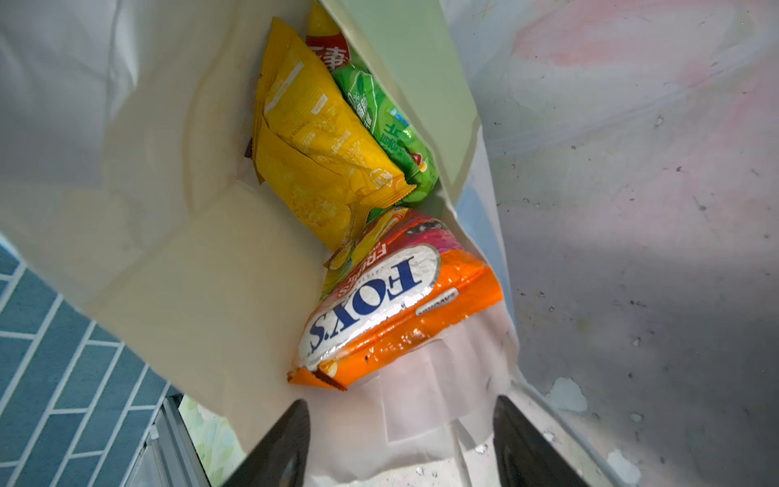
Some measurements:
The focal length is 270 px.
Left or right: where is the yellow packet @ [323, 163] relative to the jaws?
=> Left.
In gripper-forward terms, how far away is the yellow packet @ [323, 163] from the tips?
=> 5.3 inches.
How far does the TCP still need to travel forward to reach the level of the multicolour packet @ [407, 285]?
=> 1.5 inches.
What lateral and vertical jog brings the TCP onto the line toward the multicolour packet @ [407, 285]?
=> 0.2 inches right / 0.9 inches up.
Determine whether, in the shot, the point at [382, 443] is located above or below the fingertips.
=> Below.
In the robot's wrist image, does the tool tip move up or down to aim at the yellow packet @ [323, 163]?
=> Up.
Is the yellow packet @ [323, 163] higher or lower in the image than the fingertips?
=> Higher.
